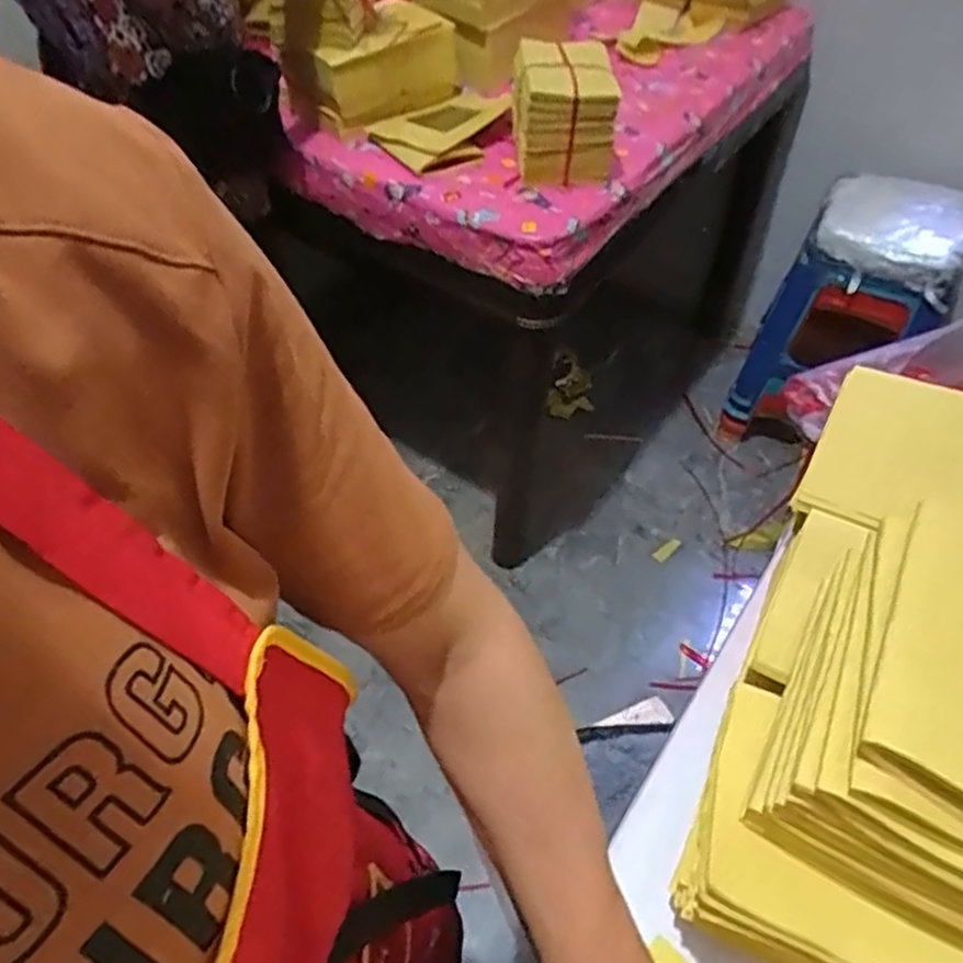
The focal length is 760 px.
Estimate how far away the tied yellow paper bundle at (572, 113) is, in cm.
105.1
